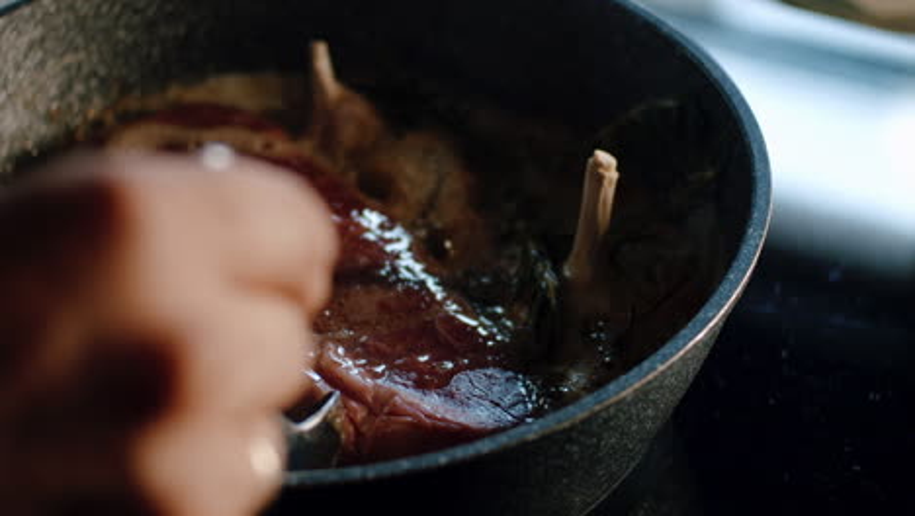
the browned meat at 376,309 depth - 17.7 inches
